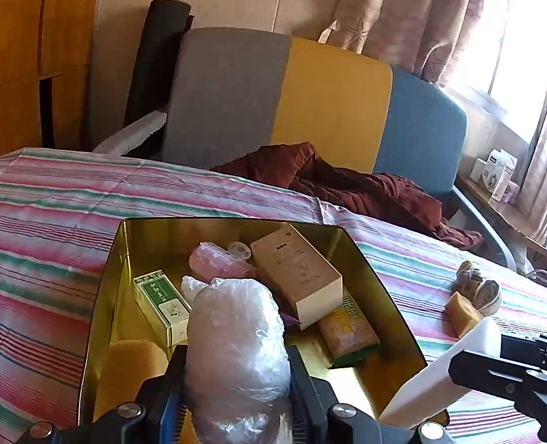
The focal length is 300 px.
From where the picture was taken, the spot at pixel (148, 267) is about 321 mm away.
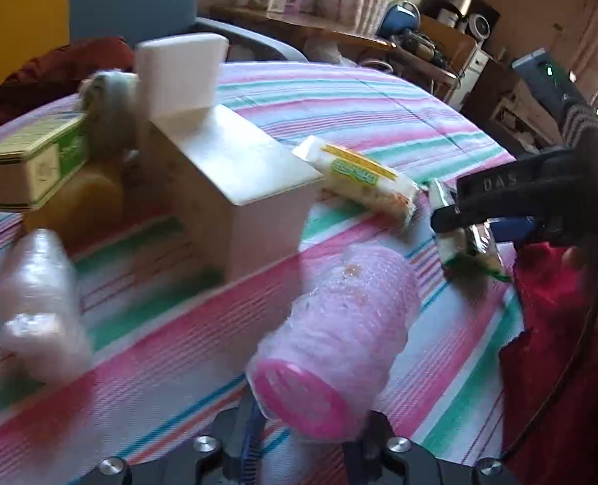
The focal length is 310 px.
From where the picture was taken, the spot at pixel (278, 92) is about 352 mm away.
